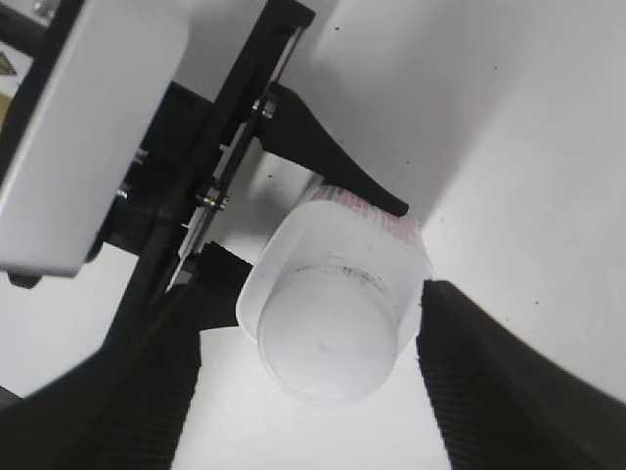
Could you estimate how far pixel [529, 175] is from the camera?
A: 22.8 centimeters
B: 11.4 centimeters
C: 45.7 centimeters
D: 91.6 centimeters
A: 22.8 centimeters
Could you estimate how far pixel [337, 66] is from the camera?
A: 23.1 centimeters
B: 11.0 centimeters
A: 23.1 centimeters
Could you estimate how far pixel [380, 269] is from the camera?
A: 10.2 centimeters
B: 7.1 centimeters
C: 14.7 centimeters
D: 21.0 centimeters
C: 14.7 centimeters
Could you estimate how far pixel [557, 287] is from the camera?
A: 43.3 centimeters
B: 24.0 centimeters
C: 13.3 centimeters
B: 24.0 centimeters
